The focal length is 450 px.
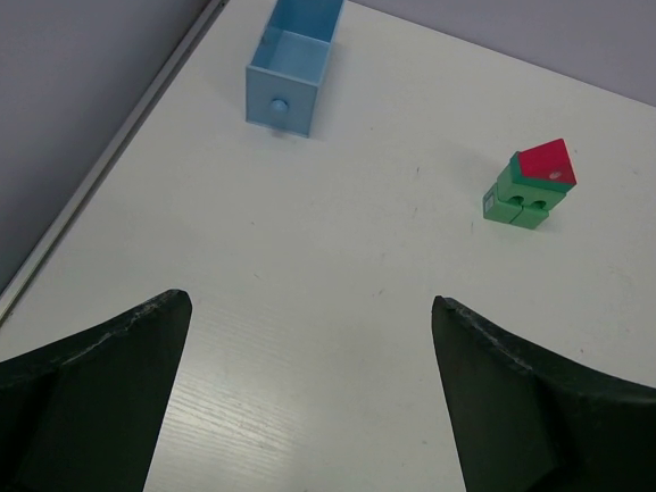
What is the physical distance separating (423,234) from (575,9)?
37.3 cm

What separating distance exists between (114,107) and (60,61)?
9.7 cm

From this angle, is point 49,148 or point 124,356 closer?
point 124,356

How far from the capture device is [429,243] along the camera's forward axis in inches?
18.18

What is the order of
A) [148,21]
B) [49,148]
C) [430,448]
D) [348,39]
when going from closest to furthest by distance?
[430,448] < [49,148] < [148,21] < [348,39]

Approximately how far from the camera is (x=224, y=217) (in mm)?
436

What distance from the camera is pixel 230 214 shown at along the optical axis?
1.439ft

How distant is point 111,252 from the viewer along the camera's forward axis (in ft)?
1.31

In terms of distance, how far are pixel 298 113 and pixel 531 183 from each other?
0.804 ft

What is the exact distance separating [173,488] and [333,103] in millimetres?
423

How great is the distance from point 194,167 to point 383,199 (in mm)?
199

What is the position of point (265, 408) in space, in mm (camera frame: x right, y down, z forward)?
(-51, 132, 360)

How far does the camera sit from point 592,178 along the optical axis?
21.55 inches

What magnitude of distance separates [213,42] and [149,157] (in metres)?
0.19

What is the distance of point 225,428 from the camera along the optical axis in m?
0.35

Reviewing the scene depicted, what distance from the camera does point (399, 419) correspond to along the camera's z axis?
0.37 metres

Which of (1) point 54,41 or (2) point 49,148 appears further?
(2) point 49,148

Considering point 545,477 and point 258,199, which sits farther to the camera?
point 258,199

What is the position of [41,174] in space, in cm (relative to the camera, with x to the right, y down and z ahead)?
(-26.8, -6.7, 41.4)

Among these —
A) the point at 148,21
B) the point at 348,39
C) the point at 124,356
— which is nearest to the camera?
the point at 124,356

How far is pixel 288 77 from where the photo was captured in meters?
0.43

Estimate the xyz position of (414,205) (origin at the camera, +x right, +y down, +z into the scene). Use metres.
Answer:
(0.093, -0.044, 0.482)

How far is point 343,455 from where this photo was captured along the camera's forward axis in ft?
1.16
